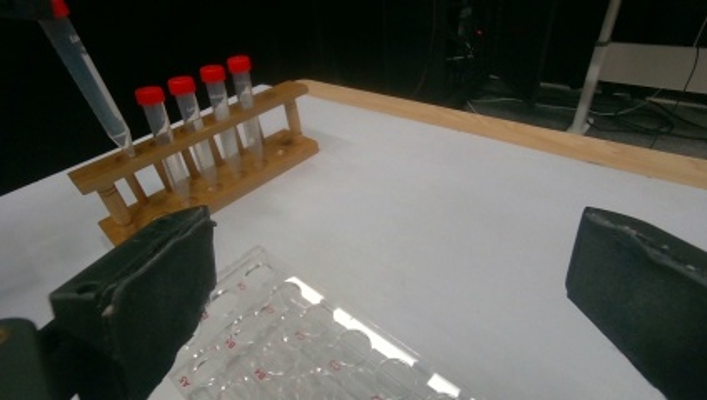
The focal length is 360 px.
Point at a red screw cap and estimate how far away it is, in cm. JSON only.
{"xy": [149, 95], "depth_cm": 30.2}
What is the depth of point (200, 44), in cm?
119.9
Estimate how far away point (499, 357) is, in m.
0.227
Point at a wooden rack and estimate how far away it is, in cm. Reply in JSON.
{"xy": [287, 147], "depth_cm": 44.5}
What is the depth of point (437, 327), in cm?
24.8
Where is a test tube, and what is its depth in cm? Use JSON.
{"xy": [182, 87], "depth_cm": 31.6}
